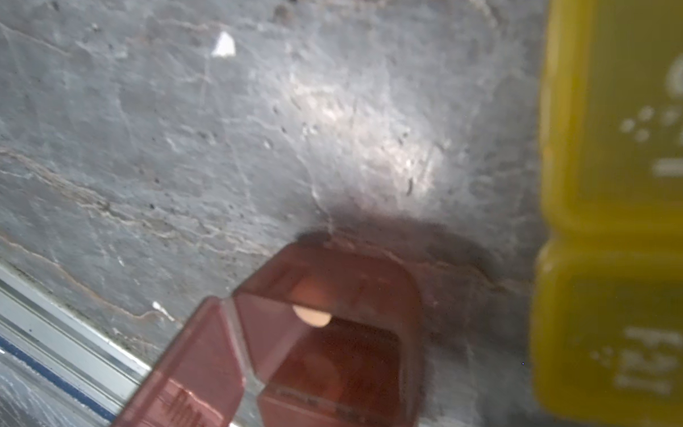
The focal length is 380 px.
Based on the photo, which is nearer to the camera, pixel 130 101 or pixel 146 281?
pixel 130 101

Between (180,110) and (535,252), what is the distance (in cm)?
8.4

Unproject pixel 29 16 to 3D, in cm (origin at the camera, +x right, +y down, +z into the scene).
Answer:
(-7.2, -4.3, 10.8)

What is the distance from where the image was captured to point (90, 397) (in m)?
0.20

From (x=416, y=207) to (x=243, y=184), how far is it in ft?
0.14

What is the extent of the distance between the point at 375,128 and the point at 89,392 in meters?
0.20

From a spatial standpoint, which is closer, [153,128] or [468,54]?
[468,54]

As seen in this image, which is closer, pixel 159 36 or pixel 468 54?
pixel 468 54

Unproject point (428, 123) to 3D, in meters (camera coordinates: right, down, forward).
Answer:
(0.016, -0.015, 0.070)

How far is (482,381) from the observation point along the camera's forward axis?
8.7 cm

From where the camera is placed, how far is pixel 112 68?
102mm

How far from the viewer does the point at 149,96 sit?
100 mm

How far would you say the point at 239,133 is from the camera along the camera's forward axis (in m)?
0.09

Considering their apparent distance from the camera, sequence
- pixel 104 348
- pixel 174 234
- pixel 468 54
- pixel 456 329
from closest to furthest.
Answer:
pixel 468 54 → pixel 456 329 → pixel 174 234 → pixel 104 348

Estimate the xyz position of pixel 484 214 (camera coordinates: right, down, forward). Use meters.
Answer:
(0.028, 0.000, 0.071)

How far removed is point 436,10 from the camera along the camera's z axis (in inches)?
2.48

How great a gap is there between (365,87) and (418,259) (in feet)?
0.11

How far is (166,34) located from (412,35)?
54 millimetres

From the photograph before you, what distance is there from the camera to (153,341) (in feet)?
0.50

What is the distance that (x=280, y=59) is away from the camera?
8.0 centimetres

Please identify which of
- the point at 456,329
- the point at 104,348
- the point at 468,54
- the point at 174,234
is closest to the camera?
the point at 468,54

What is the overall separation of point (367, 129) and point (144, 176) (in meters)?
0.07

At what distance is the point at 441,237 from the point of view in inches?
3.05
